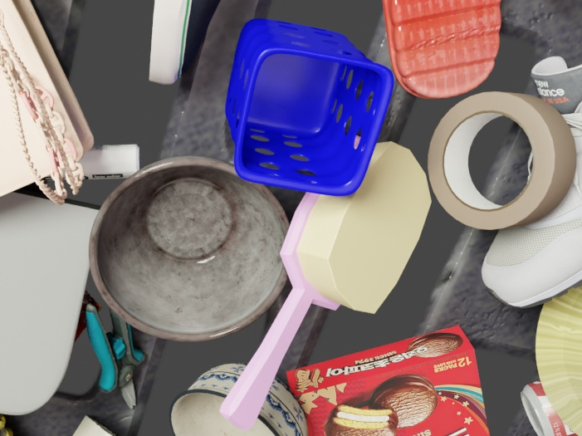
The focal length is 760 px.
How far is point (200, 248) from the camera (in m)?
0.54
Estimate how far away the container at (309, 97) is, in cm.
50.3
